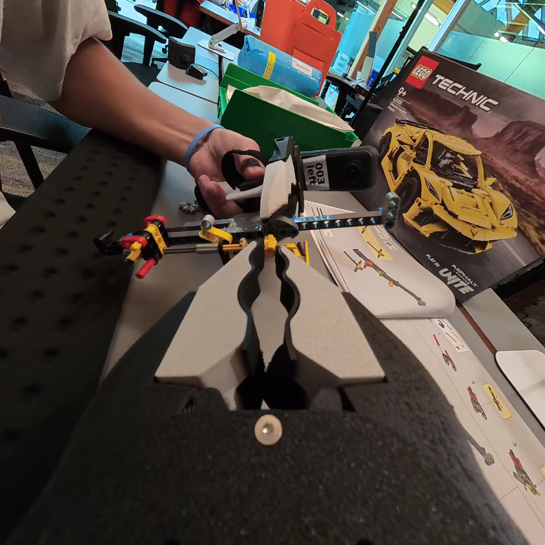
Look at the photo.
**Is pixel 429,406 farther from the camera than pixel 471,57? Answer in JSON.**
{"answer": false}

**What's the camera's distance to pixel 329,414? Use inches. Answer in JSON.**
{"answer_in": 2.1}

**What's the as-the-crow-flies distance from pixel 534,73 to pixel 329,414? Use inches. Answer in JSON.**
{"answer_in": 210.6}

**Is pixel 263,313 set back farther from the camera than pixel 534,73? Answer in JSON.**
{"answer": false}

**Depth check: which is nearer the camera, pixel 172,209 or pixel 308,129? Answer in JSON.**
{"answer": "pixel 172,209"}

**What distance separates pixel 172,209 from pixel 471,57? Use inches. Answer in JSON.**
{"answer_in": 233.4}

